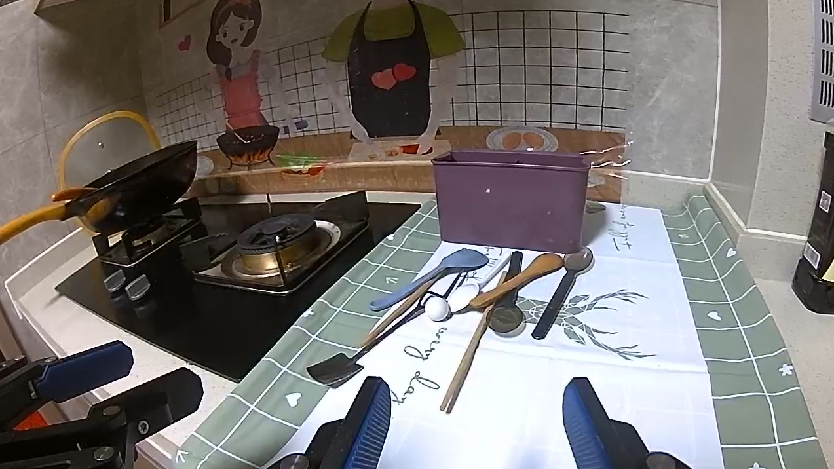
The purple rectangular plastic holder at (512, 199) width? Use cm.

18.2 cm.

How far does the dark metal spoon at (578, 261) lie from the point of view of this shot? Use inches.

18.0 in.

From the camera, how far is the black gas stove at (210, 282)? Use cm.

45.8 cm.

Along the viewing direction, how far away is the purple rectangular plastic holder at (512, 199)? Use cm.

46.7 cm.

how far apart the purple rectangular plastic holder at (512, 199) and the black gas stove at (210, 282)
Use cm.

41.2 cm.

